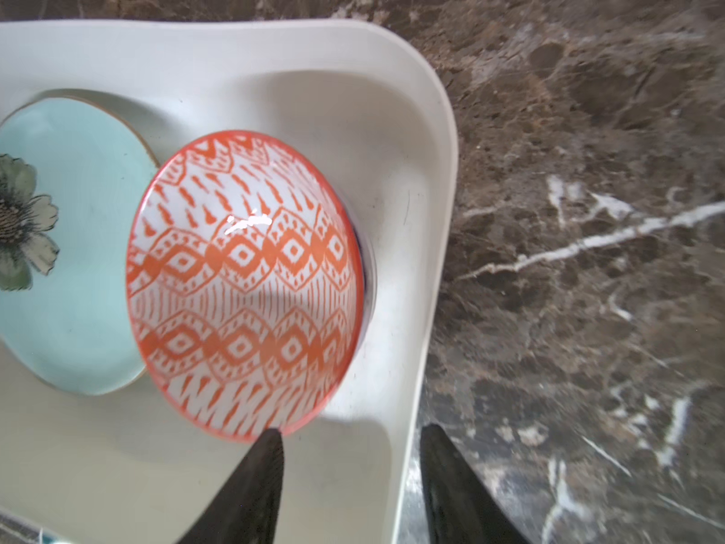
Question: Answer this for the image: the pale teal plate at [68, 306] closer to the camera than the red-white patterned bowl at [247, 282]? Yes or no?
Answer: No.

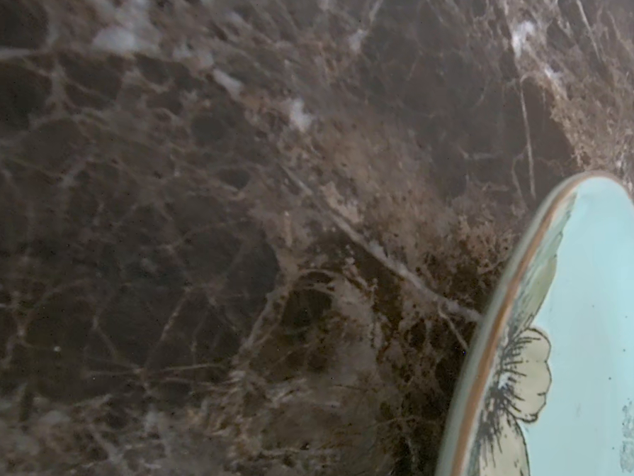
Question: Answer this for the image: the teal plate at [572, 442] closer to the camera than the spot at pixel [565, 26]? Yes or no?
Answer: Yes.

